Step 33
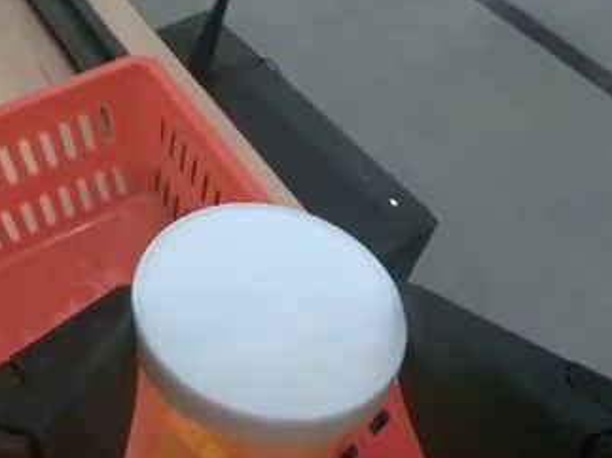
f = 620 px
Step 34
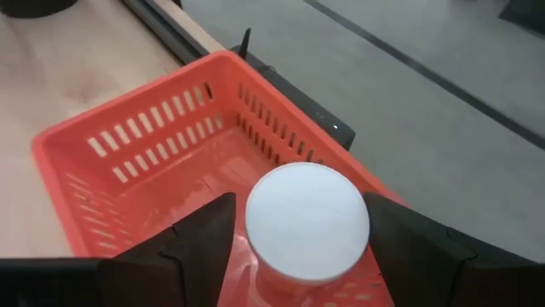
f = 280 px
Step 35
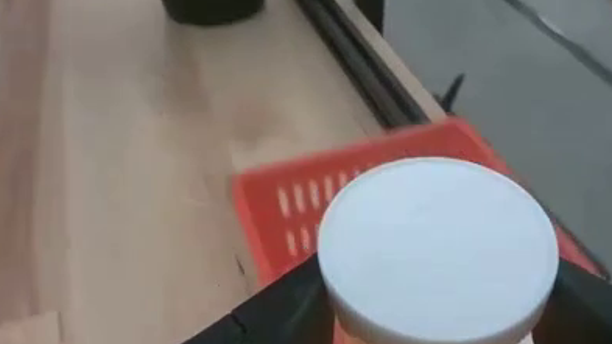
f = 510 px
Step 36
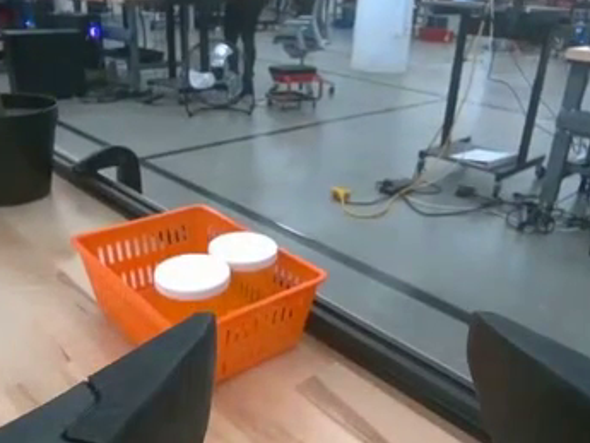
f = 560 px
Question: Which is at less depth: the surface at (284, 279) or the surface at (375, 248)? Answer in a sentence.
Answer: The surface at (284, 279) is the nearer one.

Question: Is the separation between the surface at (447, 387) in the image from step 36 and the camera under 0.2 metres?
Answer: nope

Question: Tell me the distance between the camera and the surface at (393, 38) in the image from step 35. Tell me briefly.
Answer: 2.01 metres or so.

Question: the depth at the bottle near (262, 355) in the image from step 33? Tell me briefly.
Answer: Approximately 0.09 metres.

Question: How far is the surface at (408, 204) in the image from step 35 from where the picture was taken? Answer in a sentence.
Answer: It's about 0.10 metres away.

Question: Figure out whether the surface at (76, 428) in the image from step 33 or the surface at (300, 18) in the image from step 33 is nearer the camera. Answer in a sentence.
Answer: Pretty sure it's the surface at (76, 428) in the image from step 33.

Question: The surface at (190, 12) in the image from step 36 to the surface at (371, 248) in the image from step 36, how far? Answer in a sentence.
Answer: The distance is about 3.41 metres.

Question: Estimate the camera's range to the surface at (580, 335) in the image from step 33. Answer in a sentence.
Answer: I'd say 1.19 metres.

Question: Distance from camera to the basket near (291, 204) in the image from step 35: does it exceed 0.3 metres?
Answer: nope

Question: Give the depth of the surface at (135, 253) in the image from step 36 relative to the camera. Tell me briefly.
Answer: About 0.42 metres from the camera.

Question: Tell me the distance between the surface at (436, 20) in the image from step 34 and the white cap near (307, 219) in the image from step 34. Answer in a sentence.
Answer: It comes to 2.23 metres.

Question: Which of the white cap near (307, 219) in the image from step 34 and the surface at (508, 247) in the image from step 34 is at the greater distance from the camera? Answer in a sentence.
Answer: The surface at (508, 247) in the image from step 34 sits farther back.

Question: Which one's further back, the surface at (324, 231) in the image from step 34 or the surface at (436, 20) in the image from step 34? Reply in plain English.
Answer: The surface at (436, 20) in the image from step 34, I'd say.

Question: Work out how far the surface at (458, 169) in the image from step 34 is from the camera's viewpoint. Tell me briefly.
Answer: Somewhere near 1.16 metres.

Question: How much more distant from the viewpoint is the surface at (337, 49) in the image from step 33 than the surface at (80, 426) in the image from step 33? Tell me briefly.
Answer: By about 1.52 metres.

